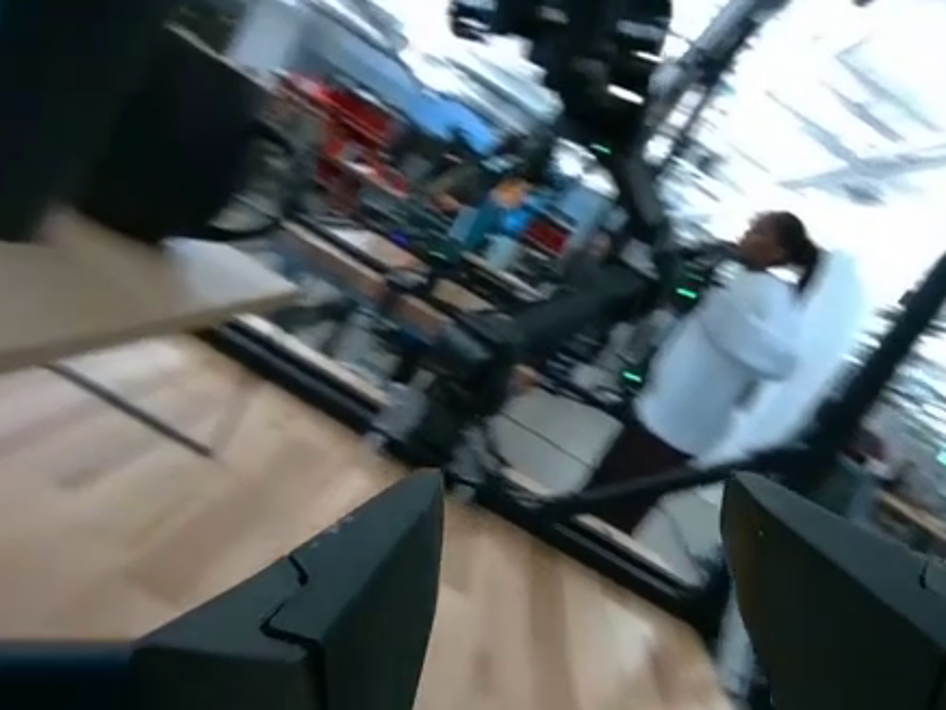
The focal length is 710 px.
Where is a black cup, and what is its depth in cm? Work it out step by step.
Location: (172, 163)
Opposite edges: (159, 240), (250, 78)
Size in pixels = √((250 - 159)² + (240 - 78)²) = 186 px
True size ≈ 10.5 cm
Depth = focal length · true size / size in pixels = 710 · 10.5 / 186 = 40.1 cm
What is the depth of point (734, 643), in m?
0.73
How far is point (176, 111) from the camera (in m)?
0.36
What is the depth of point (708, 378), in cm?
195.5
